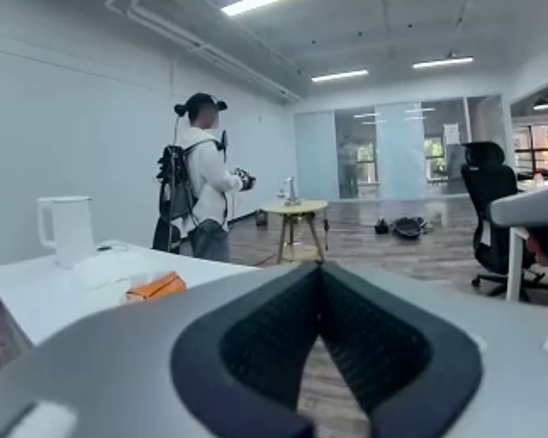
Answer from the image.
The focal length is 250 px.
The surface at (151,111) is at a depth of 279 centimetres.
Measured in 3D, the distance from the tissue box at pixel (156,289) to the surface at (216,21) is 379 centimetres.
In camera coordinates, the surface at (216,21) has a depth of 294 centimetres.
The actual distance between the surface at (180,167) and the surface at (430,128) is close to 476 centimetres.
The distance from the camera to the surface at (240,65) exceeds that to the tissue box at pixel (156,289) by 274 centimetres.
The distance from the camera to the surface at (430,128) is 423 centimetres.
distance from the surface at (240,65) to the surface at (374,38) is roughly 270 centimetres
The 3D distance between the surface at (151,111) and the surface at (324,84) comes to 377 centimetres.
